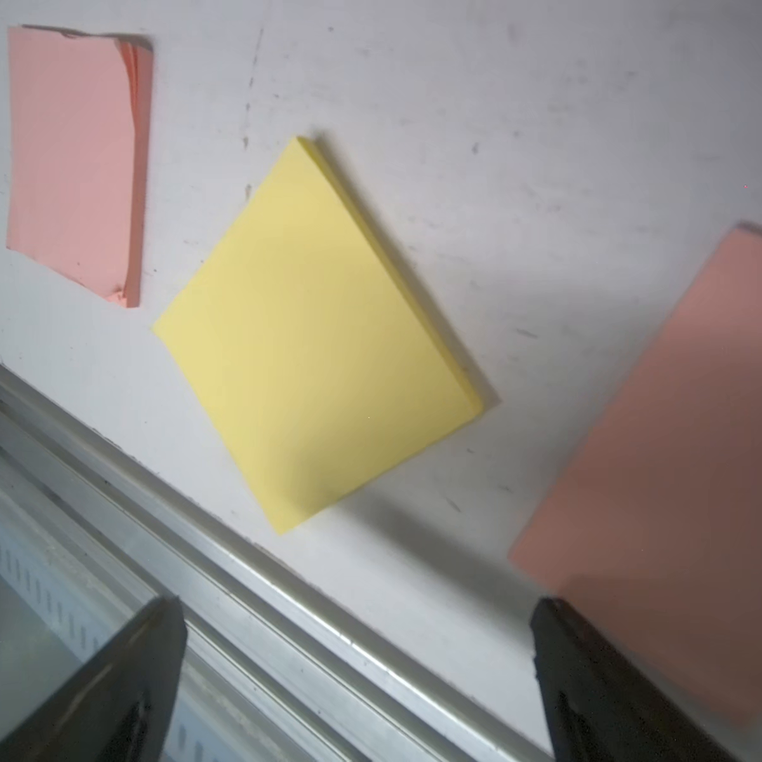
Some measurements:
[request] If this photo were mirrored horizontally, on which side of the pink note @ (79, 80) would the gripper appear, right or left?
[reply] Left
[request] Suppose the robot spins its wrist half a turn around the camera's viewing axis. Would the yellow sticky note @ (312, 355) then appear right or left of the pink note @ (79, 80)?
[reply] Left
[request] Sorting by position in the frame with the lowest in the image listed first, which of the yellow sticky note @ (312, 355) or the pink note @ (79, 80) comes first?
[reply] The yellow sticky note
